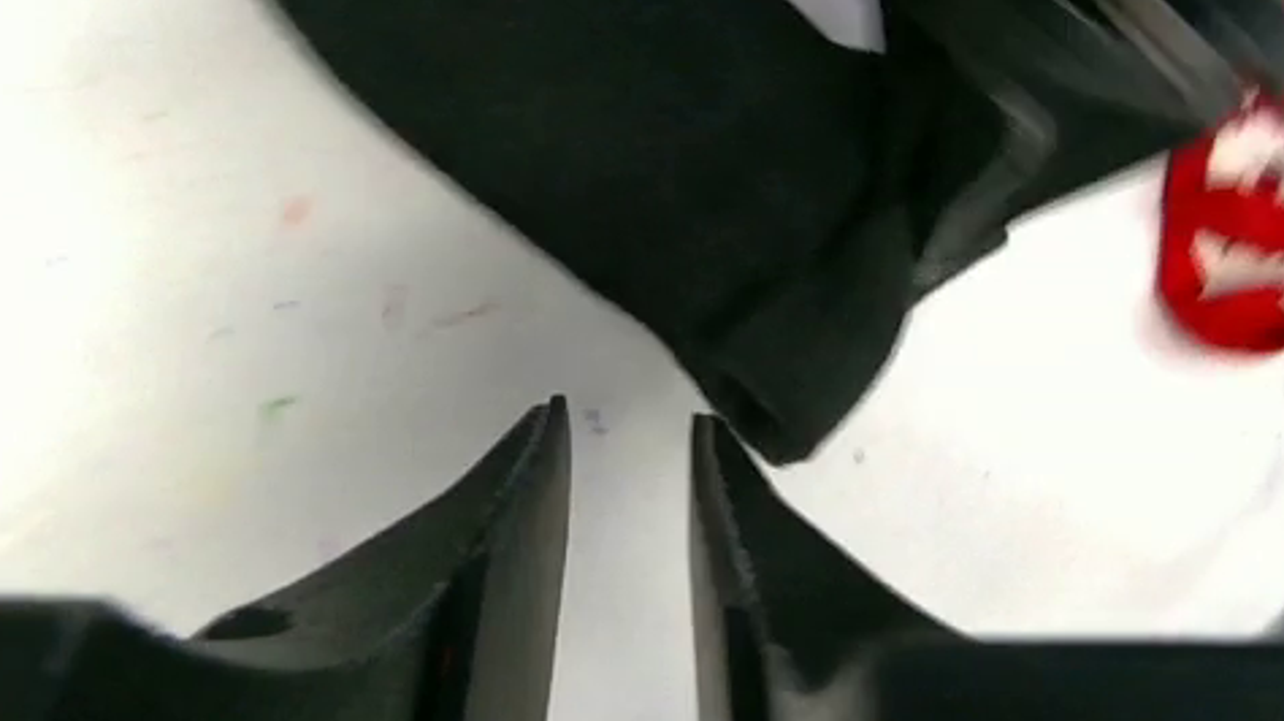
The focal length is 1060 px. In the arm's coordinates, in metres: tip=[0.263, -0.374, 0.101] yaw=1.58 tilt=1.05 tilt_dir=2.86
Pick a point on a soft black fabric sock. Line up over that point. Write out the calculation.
Soft black fabric sock: at (605, 77)
Spot straight below the gripper: (465, 423)
Gap right in the image: about 0.028 m
Gap up in the image: about 0.078 m
Image right, in the arm's axes = (cos(yaw), sin(yaw)) = (cos(1.58), sin(1.58)) = (-0.009, 1.000)
Image up, in the arm's axes = (-sin(yaw), cos(yaw)) = (-1.000, -0.009)
Move = gap right * image right + gap up * image up = 0.028 * (-0.009, 1.000) + 0.078 * (-1.000, -0.009) = (-0.078, 0.027) m
New position = tip + move = (0.263, -0.374) + (-0.078, 0.027) = (0.185, -0.347) m
Distance to move = sqrt((-0.078)^2 + 0.027^2) = 0.083 m
Lined up before moving (within 0.02 m)? 0.083 >= 0.02, so no
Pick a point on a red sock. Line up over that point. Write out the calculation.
Red sock: at (1266, 204)
Spot straight below the gripper: (465, 423)
Gap right in the image: about 0.250 m
Gap up in the image: about 0.070 m
Image right, in the arm's axes = (cos(yaw), sin(yaw)) = (cos(1.58), sin(1.58)) = (-0.009, 1.000)
Image up, in the arm's axes = (-sin(yaw), cos(yaw)) = (-1.000, -0.009)
Move = gap right * image right + gap up * image up = 0.250 * (-0.009, 1.000) + 0.070 * (-1.000, -0.009) = (-0.072, 0.249) m
New position = tip + move = (0.263, -0.374) + (-0.072, 0.249) = (0.191, -0.125) m
Distance to move = sqrt((-0.072)^2 + 0.249^2) = 0.259 m
Lined up before moving (within 0.02 m)? 0.259 >= 0.02, so no
